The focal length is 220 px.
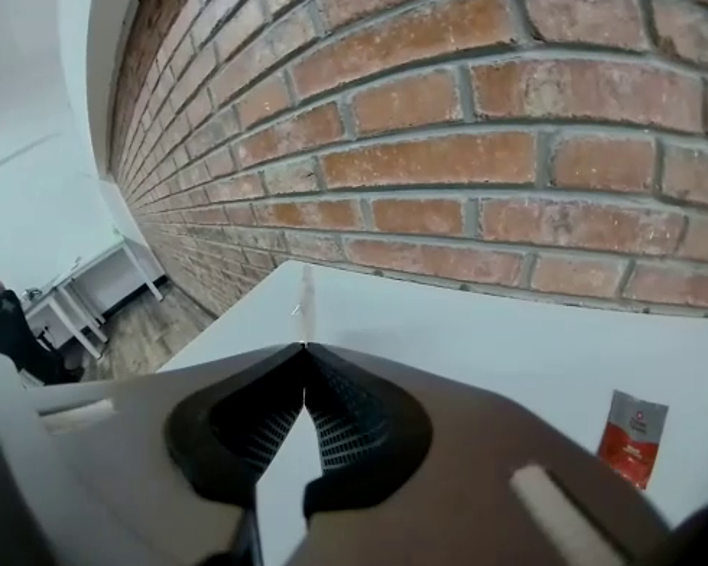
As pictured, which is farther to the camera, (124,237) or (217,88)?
(124,237)

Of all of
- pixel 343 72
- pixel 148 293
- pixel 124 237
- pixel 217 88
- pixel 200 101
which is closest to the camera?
pixel 343 72

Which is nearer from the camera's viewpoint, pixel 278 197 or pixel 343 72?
pixel 343 72

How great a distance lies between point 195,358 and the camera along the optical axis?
0.791ft

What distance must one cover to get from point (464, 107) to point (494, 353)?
0.222m

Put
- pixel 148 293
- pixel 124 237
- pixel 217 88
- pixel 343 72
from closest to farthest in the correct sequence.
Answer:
1. pixel 343 72
2. pixel 217 88
3. pixel 124 237
4. pixel 148 293

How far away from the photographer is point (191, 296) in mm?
1547

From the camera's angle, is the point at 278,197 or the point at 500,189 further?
the point at 278,197

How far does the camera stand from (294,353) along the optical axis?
100 millimetres

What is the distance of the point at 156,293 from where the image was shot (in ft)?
5.649

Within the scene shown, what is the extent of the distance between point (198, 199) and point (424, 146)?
563 mm

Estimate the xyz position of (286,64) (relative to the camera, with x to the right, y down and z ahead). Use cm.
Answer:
(-6.6, -24.7, 16.2)

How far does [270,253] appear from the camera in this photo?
1.418ft

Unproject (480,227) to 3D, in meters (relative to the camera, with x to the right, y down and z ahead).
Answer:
(0.132, -0.052, 0.210)

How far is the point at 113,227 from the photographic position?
1.370 metres

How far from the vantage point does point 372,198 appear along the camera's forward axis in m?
0.245

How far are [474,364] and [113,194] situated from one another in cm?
292.0

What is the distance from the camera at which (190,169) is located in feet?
1.282

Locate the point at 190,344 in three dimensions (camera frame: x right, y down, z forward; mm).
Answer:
(-233, 101, 263)

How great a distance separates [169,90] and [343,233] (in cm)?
50.3

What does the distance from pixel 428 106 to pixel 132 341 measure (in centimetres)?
237.3

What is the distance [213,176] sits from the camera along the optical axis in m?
0.364

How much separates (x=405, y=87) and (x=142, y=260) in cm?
286.0
